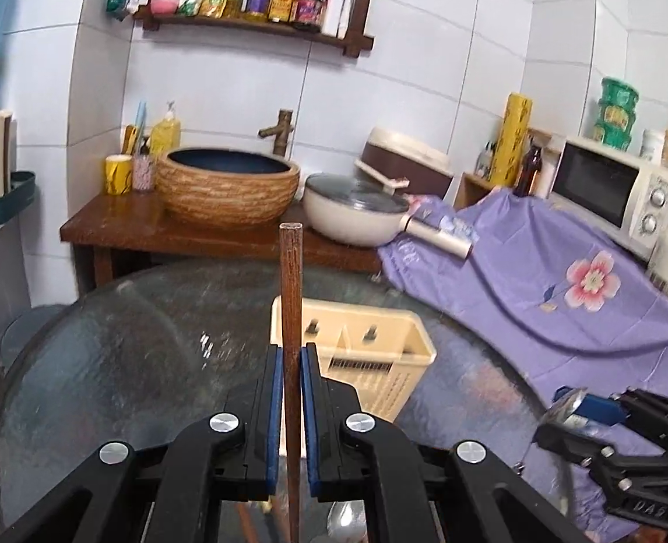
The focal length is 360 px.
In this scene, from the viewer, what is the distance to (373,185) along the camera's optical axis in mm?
994

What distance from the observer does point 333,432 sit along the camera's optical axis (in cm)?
7.8

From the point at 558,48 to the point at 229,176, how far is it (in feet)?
4.329

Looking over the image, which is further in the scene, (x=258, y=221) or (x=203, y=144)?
(x=203, y=144)

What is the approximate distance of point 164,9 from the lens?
2.469 ft

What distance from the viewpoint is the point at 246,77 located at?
3.302 feet

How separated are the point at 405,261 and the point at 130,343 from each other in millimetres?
682

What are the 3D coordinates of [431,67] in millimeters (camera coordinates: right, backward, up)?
(374, -1121, 736)

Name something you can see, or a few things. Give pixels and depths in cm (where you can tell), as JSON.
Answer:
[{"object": "purple flowered cloth", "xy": [557, 295], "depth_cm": 81.3}, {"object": "white pan", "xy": [353, 211], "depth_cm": 82.9}, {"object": "brown wooden chopstick", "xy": [290, 301]}, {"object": "woven basin", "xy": [228, 184], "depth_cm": 74.2}, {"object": "cream utensil holder", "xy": [353, 353], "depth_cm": 28.2}]

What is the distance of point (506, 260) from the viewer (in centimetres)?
94.2

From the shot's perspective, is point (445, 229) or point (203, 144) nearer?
point (445, 229)

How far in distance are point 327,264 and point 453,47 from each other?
38.34 inches

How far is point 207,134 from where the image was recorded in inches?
41.84

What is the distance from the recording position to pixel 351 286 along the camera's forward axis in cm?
73.1

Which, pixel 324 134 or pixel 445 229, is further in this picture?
pixel 324 134

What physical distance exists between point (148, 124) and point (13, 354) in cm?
82.3

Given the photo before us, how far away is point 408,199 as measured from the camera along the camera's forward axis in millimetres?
1028

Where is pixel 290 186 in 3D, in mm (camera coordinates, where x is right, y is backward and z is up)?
(-105, -858, 210)
